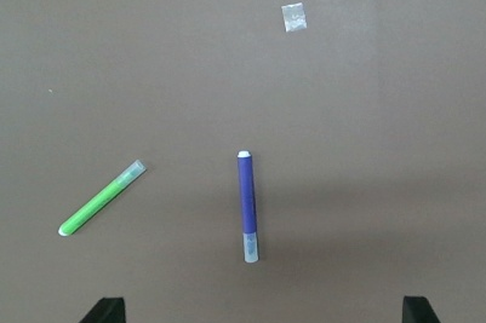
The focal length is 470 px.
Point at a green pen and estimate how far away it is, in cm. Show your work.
Pixel: (112, 191)
Opposite edges: (60, 234), (142, 164)
Span in the image = √((142 - 60)² + (234 - 164)²) = 108 px
Actual span ≈ 13.6 cm
Distance = focal length · actual span / span in the image = 470 · 13.6 / 108 = 59.2 cm
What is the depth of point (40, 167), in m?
0.568
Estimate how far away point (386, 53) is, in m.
0.530
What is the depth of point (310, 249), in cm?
55.5
